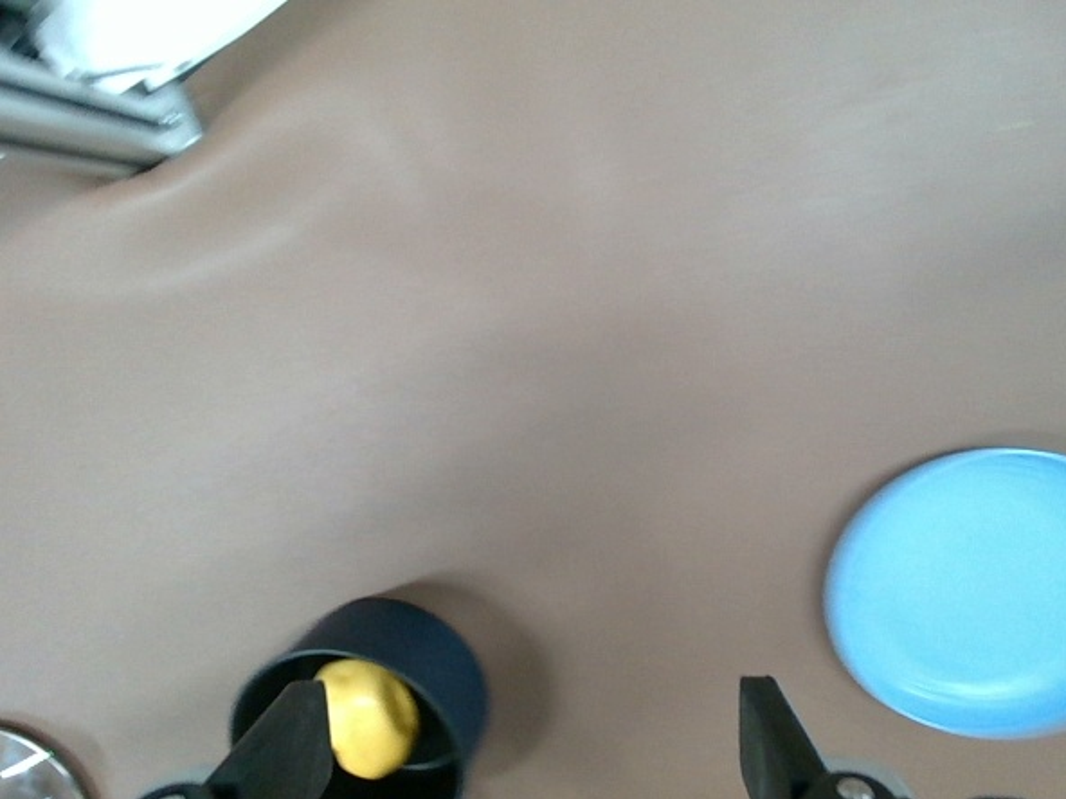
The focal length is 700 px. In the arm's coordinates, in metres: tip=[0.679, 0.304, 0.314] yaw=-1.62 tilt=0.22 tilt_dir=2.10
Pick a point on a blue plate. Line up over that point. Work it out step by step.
Blue plate: at (991, 585)
Where the gripper would land: (647, 410)
Gap right in the image ≈ 0.229 m
Gap up in the image ≈ -0.111 m
Image right, in the arm's axes = (cos(yaw), sin(yaw)) = (cos(-1.62), sin(-1.62)) = (-0.049, -0.999)
Image up, in the arm's axes = (-sin(yaw), cos(yaw)) = (0.999, -0.049)
Move = gap right × image right + gap up × image up = 0.229 × (-0.049, -0.999) + (-0.111) × (0.999, -0.049) = (-0.122, -0.223) m
New position = tip + move = (0.679, 0.304) + (-0.122, -0.223) = (0.557, 0.081) m
Length of the move = √((-0.122)² + (-0.223)²) = 0.254 m
Lined up to begin with (within 0.02 m)? 0.254 ≥ 0.02, so no
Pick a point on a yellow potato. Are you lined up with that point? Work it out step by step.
Yellow potato: at (373, 715)
Where the gripper would land: (647, 410)
Gap right in the image ≈ -0.185 m
Gap up in the image ≈ -0.207 m
Image right, in the arm's axes = (cos(yaw), sin(yaw)) = (cos(-1.62), sin(-1.62)) = (-0.049, -0.999)
Image up, in the arm's axes = (-sin(yaw), cos(yaw)) = (0.999, -0.049)
Move = gap right × image right + gap up × image up = -0.185 × (-0.049, -0.999) + (-0.207) × (0.999, -0.049) = (-0.198, 0.195) m
New position = tip + move = (0.679, 0.304) + (-0.198, 0.195) = (0.481, 0.499) m
Length of the move = √((-0.198)² + 0.195²) = 0.278 m
Lined up (within 0.02 m)? 0.278 ≥ 0.02, so no
